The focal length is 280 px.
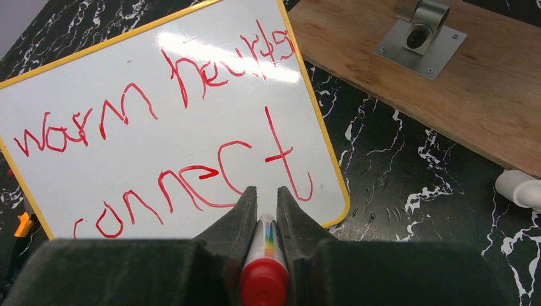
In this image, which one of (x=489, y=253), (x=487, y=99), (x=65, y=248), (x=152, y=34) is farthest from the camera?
(x=487, y=99)

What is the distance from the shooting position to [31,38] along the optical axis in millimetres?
609

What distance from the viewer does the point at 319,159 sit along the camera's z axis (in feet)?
1.02

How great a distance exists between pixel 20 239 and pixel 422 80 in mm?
642

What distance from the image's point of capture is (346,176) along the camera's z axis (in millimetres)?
374

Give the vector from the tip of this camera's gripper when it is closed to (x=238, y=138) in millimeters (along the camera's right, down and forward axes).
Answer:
(-34, -39, 157)

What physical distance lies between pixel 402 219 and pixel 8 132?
1.532ft

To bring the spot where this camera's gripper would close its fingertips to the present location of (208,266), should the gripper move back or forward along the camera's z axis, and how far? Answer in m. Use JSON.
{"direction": "back", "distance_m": 0.114}

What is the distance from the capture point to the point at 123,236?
32.3 centimetres

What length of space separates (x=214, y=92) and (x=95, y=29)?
0.47 meters

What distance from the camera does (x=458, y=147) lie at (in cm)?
36.2

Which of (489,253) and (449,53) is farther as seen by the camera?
(449,53)

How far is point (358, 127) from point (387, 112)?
49 mm

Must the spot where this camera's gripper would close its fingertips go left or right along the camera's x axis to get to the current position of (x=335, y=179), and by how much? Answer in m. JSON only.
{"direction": "right", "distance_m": 0.076}

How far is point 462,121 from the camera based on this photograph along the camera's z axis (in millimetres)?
364

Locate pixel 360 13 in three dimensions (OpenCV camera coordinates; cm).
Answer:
(15.1, -23.9, 46.1)

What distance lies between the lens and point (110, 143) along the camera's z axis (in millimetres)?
306

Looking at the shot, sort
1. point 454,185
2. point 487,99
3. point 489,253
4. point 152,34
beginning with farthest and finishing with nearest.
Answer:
point 487,99
point 454,185
point 489,253
point 152,34

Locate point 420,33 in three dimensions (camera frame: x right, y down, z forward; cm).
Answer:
(20.4, -16.7, 37.3)

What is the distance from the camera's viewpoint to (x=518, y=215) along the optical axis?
321 millimetres

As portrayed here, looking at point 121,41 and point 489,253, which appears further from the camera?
point 489,253

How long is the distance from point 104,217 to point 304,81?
0.28 meters

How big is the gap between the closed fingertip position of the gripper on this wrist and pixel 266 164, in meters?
0.16

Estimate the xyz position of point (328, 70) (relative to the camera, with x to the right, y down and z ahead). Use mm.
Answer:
(91, -135, 436)

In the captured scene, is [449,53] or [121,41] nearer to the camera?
[121,41]

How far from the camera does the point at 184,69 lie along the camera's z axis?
294 mm

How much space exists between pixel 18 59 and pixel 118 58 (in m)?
0.49
